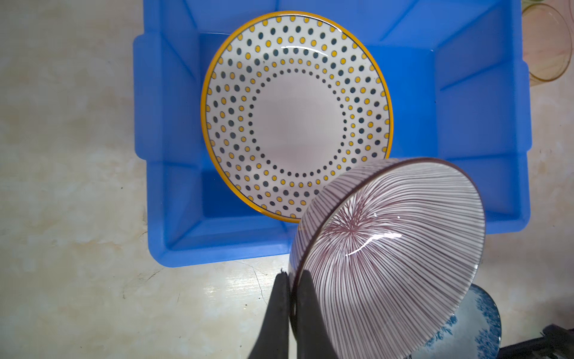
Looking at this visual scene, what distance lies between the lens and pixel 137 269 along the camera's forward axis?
238 mm

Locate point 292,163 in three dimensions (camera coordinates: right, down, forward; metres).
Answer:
(0.003, -0.010, 0.230)

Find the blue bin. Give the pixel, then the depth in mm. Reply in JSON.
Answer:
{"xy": [165, 124], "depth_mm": 158}

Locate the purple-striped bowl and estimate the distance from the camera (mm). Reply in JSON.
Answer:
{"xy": [387, 249], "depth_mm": 144}

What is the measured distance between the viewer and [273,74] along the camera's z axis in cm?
22.8

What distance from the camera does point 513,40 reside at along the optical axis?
0.690ft

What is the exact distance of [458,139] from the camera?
270 millimetres

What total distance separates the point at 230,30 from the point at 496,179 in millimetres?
353

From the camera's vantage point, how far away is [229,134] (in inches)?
8.31

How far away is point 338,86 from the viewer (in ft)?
0.807

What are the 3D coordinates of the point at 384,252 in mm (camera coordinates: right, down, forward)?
(69, 54, 144)

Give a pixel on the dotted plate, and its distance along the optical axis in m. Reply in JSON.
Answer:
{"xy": [295, 114], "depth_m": 0.234}

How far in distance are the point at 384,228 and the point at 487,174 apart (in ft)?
0.638

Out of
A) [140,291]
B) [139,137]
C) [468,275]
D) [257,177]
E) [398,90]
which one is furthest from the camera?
[398,90]

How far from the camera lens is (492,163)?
232mm

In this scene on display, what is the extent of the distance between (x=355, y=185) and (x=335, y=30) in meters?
0.205

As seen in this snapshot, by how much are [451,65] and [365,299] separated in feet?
1.014

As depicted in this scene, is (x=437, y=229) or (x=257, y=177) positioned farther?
(x=257, y=177)

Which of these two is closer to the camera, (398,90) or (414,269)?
(414,269)

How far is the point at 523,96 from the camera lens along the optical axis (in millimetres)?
210
